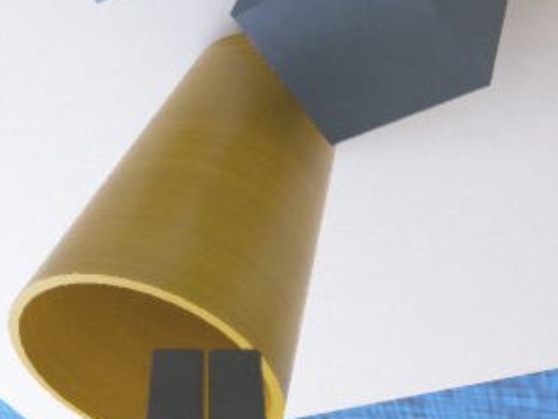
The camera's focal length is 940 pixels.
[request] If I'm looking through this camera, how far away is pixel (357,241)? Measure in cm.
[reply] about 34.4 cm
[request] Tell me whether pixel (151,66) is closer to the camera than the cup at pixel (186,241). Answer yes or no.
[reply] no
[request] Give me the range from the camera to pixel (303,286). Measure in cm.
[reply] about 24.5 cm
